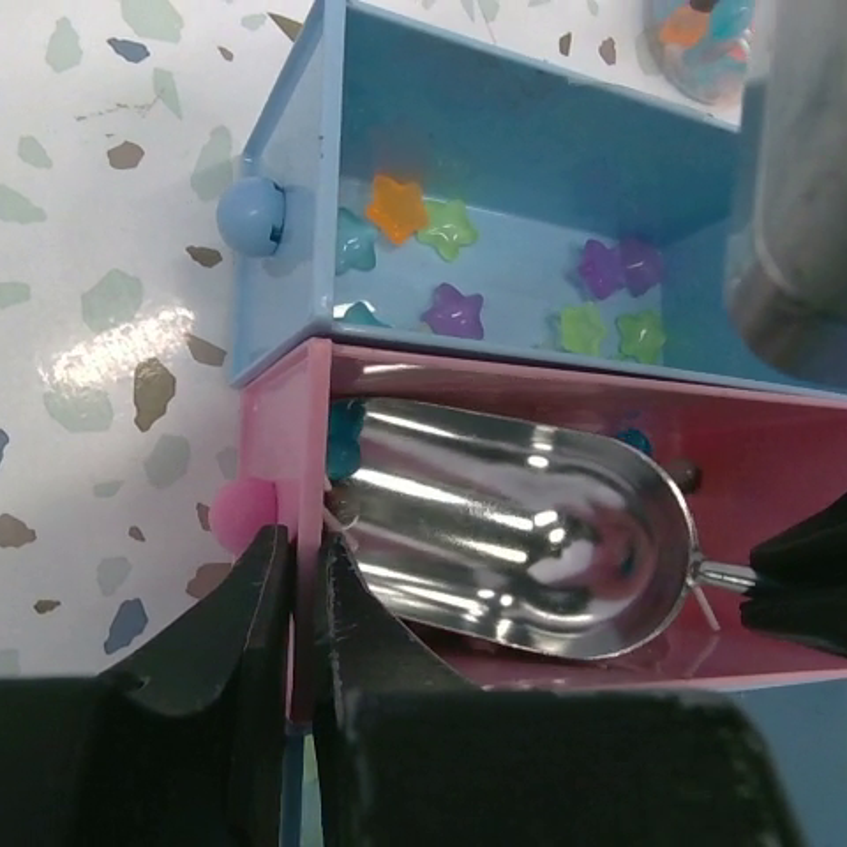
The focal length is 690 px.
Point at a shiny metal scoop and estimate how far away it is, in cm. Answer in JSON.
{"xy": [505, 530], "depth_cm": 18.0}
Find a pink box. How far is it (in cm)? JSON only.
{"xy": [777, 457], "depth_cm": 20.7}
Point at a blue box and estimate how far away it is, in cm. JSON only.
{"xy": [562, 159], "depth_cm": 20.5}
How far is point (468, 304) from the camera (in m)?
0.226
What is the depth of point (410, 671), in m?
0.076
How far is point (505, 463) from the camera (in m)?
0.181
